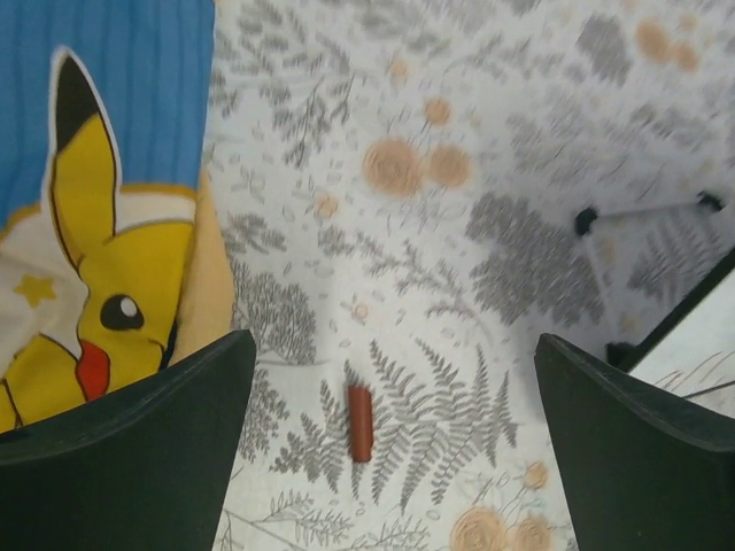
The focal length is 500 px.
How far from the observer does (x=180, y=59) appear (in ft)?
0.87

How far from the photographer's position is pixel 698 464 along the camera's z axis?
0.07 metres

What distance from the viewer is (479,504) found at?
11.81 inches

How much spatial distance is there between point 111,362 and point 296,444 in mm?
102

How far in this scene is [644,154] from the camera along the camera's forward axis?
39.0cm

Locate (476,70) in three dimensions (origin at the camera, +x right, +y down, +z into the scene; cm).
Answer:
(7.7, -14.5, 34.5)

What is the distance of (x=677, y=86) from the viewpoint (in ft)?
1.36

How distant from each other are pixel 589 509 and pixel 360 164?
0.789ft

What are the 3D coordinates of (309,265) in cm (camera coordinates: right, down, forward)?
(-3.3, -0.6, 28.8)

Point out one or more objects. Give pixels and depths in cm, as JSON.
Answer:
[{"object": "small red-brown cap", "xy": [360, 423], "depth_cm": 27.4}]

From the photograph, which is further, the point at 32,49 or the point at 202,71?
the point at 202,71

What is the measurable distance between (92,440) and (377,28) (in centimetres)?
31.5

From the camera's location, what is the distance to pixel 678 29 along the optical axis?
426 millimetres

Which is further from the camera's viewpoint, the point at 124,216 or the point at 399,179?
the point at 399,179

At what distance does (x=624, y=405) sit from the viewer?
8.8cm

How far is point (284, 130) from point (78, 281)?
13.5 cm

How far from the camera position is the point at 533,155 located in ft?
1.15
